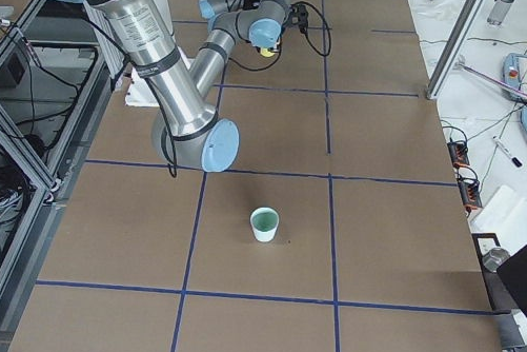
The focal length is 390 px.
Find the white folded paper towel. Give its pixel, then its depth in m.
(505, 203), 1.281 m
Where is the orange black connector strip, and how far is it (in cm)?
(470, 190), 128.5 cm
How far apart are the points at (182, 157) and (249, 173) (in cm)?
40.5
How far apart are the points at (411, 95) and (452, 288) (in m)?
0.74
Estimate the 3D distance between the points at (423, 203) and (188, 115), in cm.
77.8
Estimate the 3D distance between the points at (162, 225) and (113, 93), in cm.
61.1
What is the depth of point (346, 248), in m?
1.09
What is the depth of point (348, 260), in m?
1.07
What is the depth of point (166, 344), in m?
0.95
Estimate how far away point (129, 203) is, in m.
1.18
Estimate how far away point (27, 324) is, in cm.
97.5
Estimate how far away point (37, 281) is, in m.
1.03
